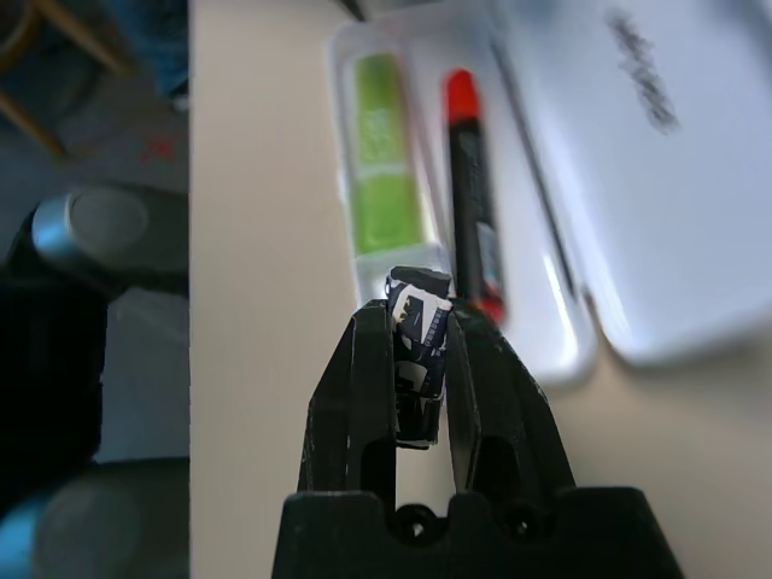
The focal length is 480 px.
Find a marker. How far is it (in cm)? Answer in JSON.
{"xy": [478, 262], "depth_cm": 17.9}
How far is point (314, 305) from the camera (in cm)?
20.0
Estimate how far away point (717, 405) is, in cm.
16.2
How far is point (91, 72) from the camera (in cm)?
124.3
